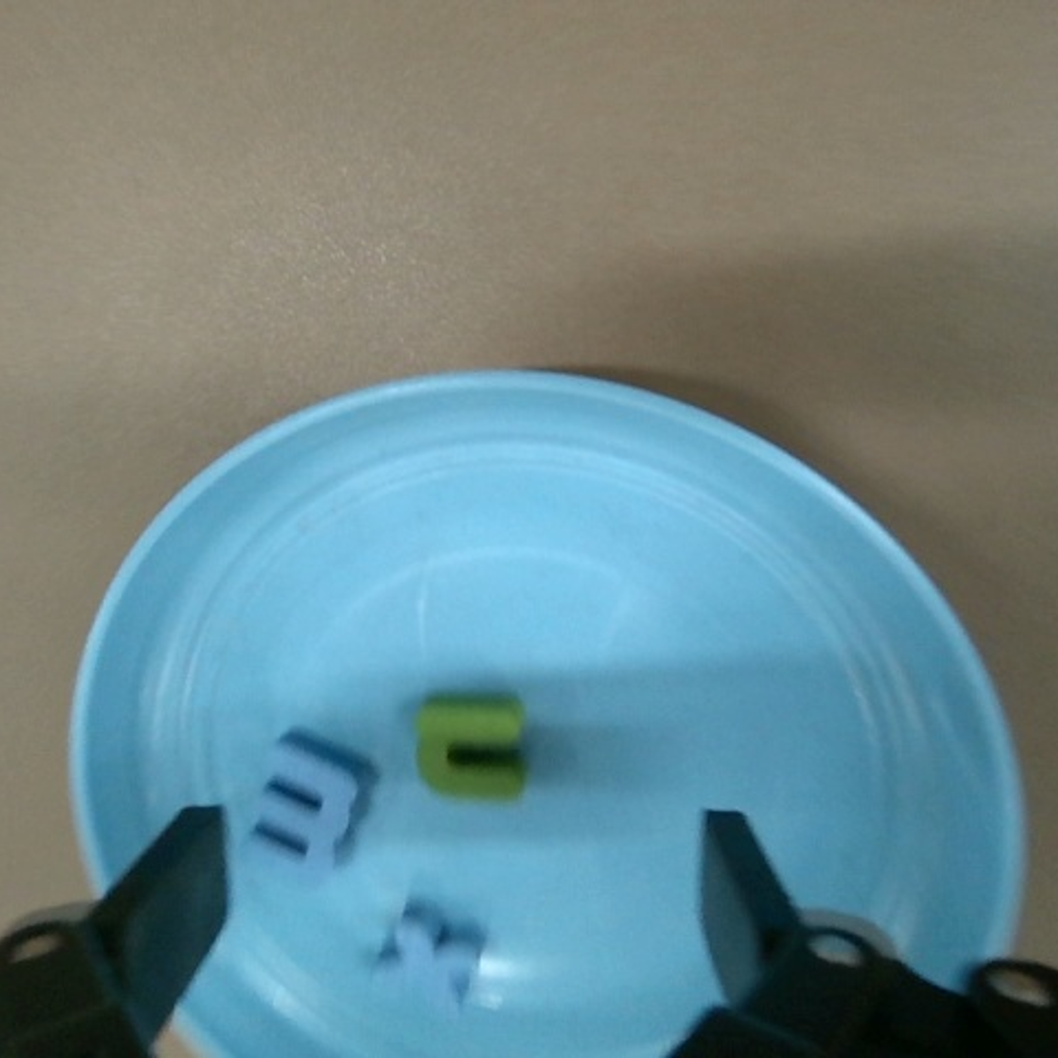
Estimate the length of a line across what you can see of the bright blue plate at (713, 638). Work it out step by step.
True span ≈ 18.7 cm
Opposite edges: (76, 715), (999, 715)
Span in pixels = 999 - 76 = 923 px
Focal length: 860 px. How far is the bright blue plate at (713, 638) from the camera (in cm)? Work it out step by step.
Depth = focal length * true span / span in pixels = 860 * 18.7 / 923 = 17.4 cm
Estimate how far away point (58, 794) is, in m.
0.228
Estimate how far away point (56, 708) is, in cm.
22.0
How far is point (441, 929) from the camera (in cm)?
21.1
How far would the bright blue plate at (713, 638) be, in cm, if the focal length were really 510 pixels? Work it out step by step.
Depth = focal length * true span / span in pixels = 510 * 18.7 / 923 = 10.3 cm
